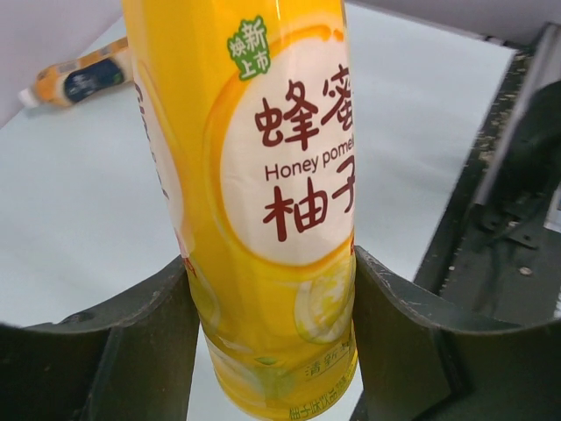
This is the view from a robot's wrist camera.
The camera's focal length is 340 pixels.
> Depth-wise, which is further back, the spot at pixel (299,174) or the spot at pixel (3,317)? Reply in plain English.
The spot at pixel (3,317), I'd say.
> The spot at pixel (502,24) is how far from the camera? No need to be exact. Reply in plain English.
596 mm.
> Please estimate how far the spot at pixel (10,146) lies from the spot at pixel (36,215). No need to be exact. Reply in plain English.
~158 mm
